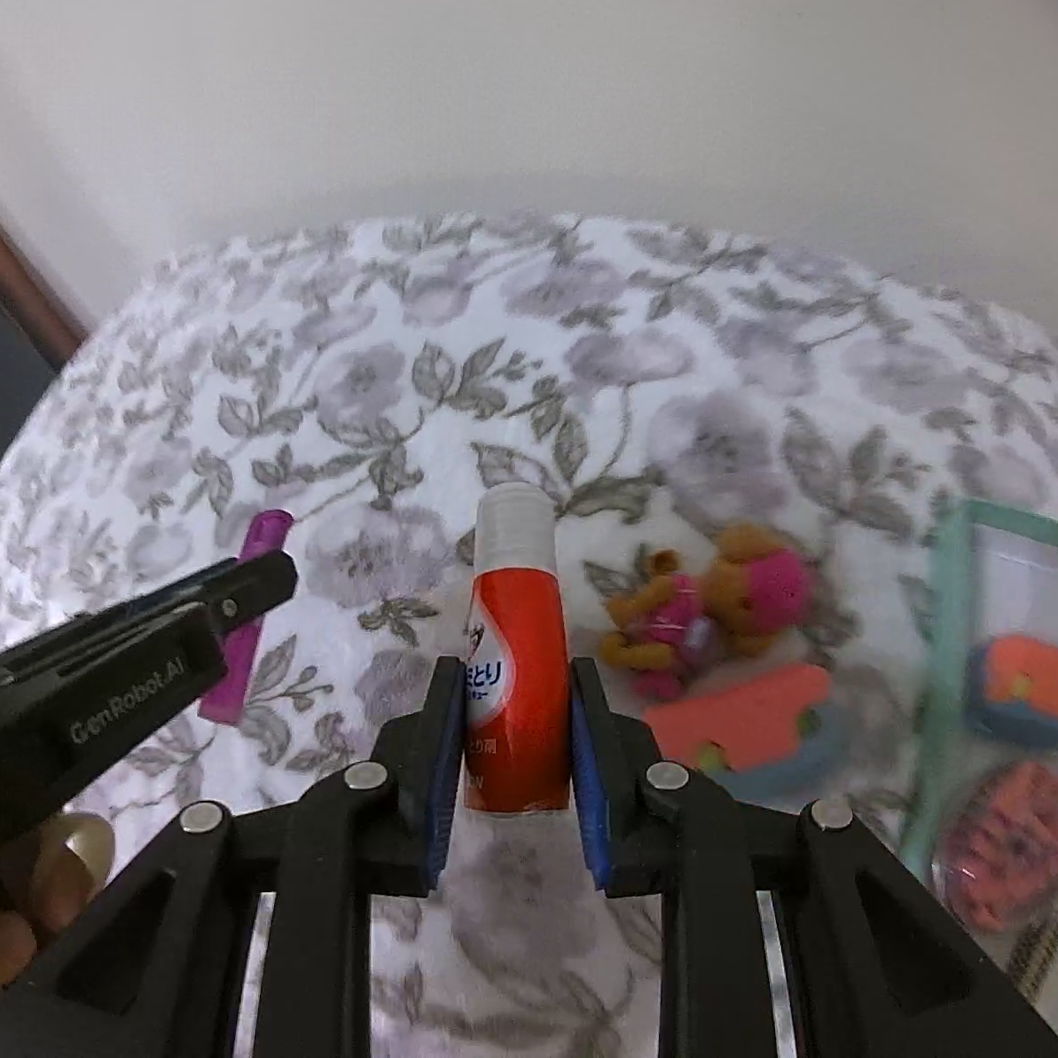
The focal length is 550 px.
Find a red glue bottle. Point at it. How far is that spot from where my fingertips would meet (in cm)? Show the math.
Where the fingertips would meet: pixel (512, 679), depth ≈ 12.9 cm
Red glue bottle: pixel (515, 748), depth ≈ 9.9 cm
Ahead = object depth − fingertip depth = 9.9 − 12.9 = -3.0 cm
Right of the fingertips ≈ 0.0 cm
Down from the fingertips ≈ 0.5 cm
Distance = √(ahead² + right² + down²) = √((-3.0)² + 0.0² + 0.5²) = 3.0 cm
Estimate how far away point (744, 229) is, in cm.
32.3
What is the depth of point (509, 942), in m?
0.161
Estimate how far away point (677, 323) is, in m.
0.285
